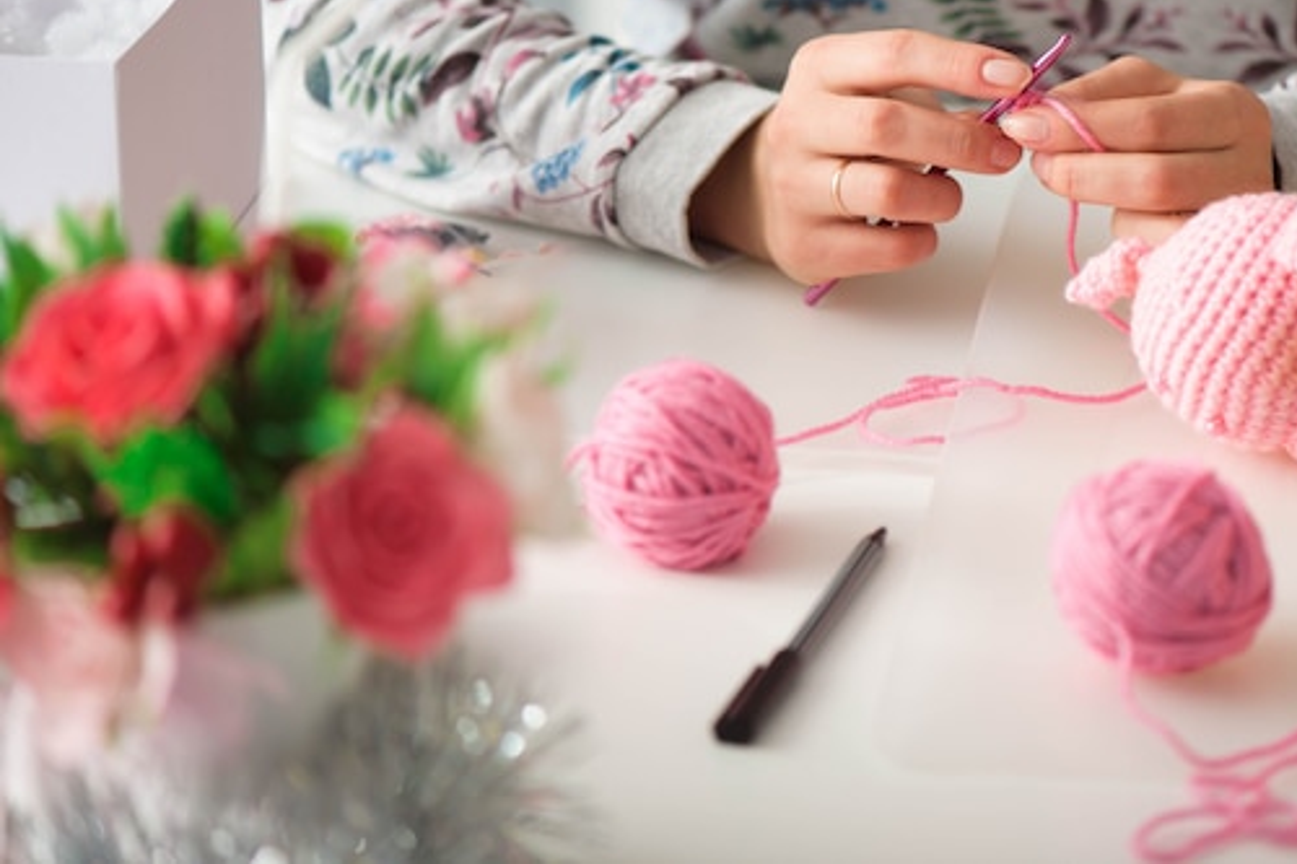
Would the pink yarn ball at (1160, 566) be more than 0.59 m from the camera in this shot?
Answer:
yep
Would the crocheted pig toy at (1272, 315) be more than 0.7 m from the camera in this shot?
Answer:
yep
Would the point at (792, 294) be more than 0.8 m from the camera in this shot?
Answer:
yep
Would the point at (245, 79) be more than 3 m from the camera in this shot?
Answer:
nope
Would the point at (250, 442) be more than 2 m from the camera in this shot?
Answer:
nope
Would the point at (535, 263) be more than 3 m from the camera in this shot?
Answer:
nope
What's the distance between the crocheted pig toy at (1272, 315) and the pink yarn ball at (1160, 566)? Reply in plain English.
Answer:
Straight-line distance, the crocheted pig toy at (1272, 315) to the pink yarn ball at (1160, 566): 0.149 m.
Kindly provide the distance between the point at (535, 263) and the point at (792, 294). Reply in plain English.
Answer:
Straight-line distance, the point at (535, 263) to the point at (792, 294): 0.109 m.
